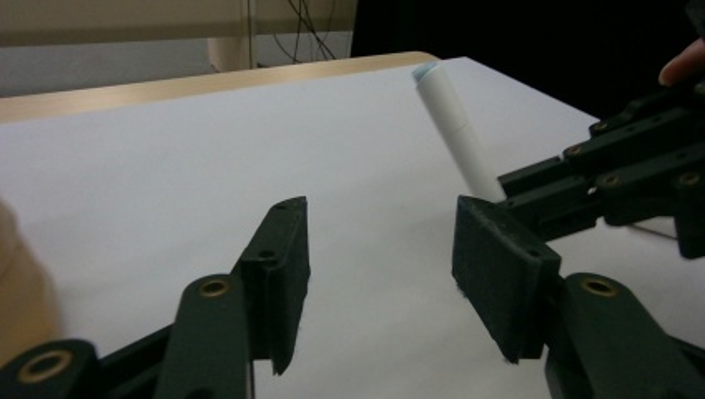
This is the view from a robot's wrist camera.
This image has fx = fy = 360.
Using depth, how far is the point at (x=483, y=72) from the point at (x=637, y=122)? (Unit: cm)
About 44 cm apart.
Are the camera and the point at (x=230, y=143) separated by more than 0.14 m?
yes
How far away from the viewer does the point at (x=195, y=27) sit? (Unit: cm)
146 cm.
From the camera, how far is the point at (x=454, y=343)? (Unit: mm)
That's 199 mm.
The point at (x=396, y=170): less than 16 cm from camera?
no
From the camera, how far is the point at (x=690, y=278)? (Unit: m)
It's 0.27 m away.
